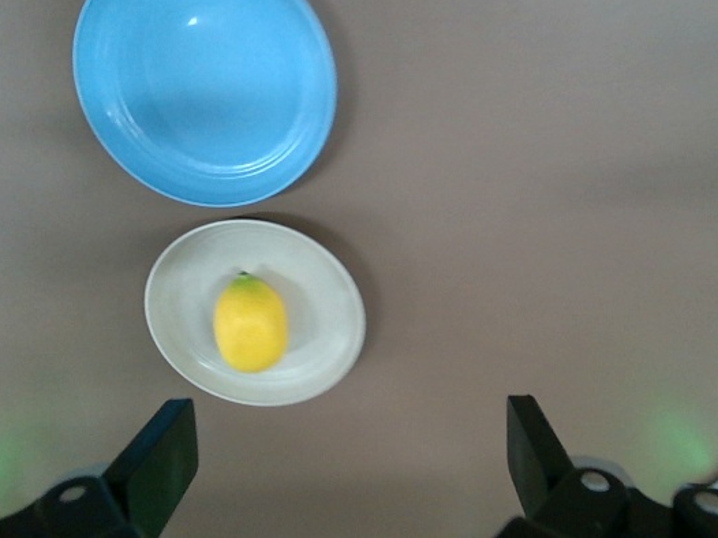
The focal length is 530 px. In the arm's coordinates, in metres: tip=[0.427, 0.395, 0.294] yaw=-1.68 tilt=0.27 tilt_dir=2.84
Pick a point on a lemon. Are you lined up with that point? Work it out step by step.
Lemon: at (250, 320)
Spot straight below the gripper: (390, 151)
Error right in the image ≈ -0.115 m
Error up in the image ≈ -0.128 m
Image right, in the arm's axes = (cos(yaw), sin(yaw)) = (cos(-1.68), sin(-1.68)) = (-0.109, -0.994)
Image up, in the arm's axes = (-sin(yaw), cos(yaw)) = (0.994, -0.109)
Move = error right × image right + error up × image up = -0.115 × (-0.109, -0.994) + (-0.128) × (0.994, -0.109) = (-0.115, 0.128) m
Target = tip + move = (0.427, 0.395) + (-0.115, 0.128) = (0.312, 0.523) m
Distance to move = √((-0.115)² + 0.128²) = 0.172 m
Lined up (within 0.02 m)? 0.172 ≥ 0.02, so no
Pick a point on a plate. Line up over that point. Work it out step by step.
Plate: at (195, 268)
Spot straight below the gripper: (390, 151)
Error right in the image ≈ -0.172 m
Error up in the image ≈ -0.101 m
Image right, in the arm's axes = (cos(yaw), sin(yaw)) = (cos(-1.68), sin(-1.68)) = (-0.109, -0.994)
Image up, in the arm's axes = (-sin(yaw), cos(yaw)) = (0.994, -0.109)
Move = error right × image right + error up × image up = -0.172 × (-0.109, -0.994) + (-0.101) × (0.994, -0.109) = (-0.082, 0.182) m
Target = tip + move = (0.427, 0.395) + (-0.082, 0.182) = (0.345, 0.577) m
Distance to move = √((-0.082)² + 0.182²) = 0.200 m
Lined up to begin with (within 0.02 m)? 0.200 ≥ 0.02, so no
